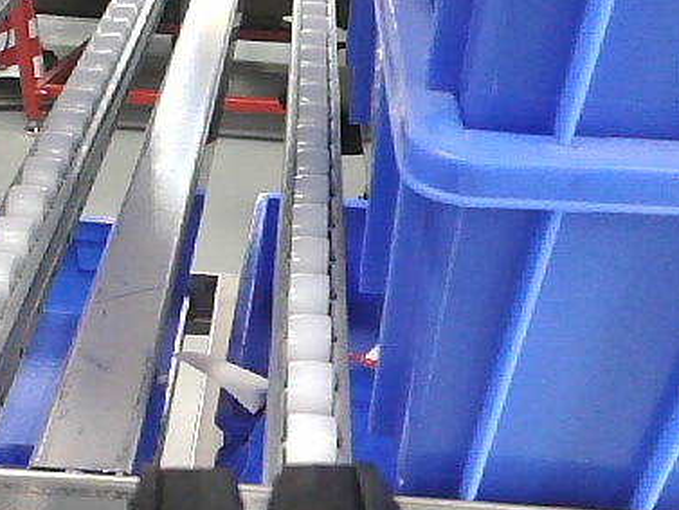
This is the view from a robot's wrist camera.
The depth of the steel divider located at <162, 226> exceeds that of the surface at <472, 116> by 21.7 cm.
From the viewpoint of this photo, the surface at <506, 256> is 28.2 cm away.
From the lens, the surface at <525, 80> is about 25.7 cm away.
